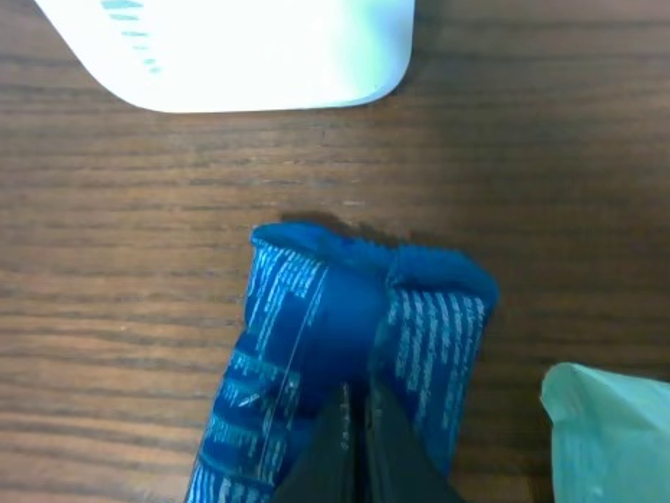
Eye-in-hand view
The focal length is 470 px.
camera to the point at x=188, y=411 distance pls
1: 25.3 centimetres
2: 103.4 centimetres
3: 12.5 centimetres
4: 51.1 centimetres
3
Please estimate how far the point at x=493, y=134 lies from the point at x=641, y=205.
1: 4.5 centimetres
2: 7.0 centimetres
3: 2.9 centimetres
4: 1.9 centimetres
1
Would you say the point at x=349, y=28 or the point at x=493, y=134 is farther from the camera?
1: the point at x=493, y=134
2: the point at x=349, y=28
1
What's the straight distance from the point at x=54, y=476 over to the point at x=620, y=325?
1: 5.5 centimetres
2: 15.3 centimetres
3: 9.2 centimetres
2
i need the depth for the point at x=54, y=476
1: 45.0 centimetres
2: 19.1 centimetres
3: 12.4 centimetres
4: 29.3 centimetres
3
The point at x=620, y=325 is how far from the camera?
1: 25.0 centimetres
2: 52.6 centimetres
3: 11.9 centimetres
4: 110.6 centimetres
3
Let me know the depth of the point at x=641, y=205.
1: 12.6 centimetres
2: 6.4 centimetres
1
